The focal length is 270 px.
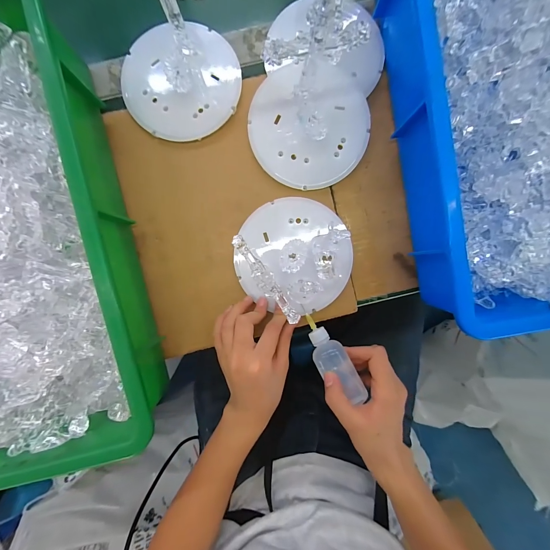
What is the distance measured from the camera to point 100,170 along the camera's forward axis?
0.28 metres

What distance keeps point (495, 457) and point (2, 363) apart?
1419mm

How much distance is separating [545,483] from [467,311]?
1.22 meters

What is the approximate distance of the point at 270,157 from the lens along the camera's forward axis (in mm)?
299

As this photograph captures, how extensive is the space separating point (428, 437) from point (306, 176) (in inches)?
49.83

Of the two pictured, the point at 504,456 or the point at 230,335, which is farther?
the point at 504,456

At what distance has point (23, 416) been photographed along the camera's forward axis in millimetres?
257

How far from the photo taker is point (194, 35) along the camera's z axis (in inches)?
11.74

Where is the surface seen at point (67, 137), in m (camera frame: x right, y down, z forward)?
(-0.169, -0.112, 0.220)

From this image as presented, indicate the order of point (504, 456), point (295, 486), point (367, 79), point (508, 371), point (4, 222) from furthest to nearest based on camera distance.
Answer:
point (504, 456) → point (508, 371) → point (295, 486) → point (367, 79) → point (4, 222)

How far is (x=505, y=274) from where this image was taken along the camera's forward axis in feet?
0.90

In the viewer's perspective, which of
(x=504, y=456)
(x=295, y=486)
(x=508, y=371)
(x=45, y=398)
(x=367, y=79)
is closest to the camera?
(x=45, y=398)

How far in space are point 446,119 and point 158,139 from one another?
0.931 feet

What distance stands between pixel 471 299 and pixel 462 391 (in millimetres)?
781

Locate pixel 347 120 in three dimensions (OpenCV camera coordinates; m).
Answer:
(0.079, -0.168, 0.295)

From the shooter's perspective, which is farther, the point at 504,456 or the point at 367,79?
the point at 504,456

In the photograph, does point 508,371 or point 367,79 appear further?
point 508,371

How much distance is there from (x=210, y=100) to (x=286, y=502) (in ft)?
1.60

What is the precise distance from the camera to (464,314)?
225 millimetres

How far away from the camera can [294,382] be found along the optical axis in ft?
1.38

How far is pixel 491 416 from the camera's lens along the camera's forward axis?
971 mm

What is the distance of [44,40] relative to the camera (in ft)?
0.70

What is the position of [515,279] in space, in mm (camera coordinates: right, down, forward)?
(237, 5, 266)
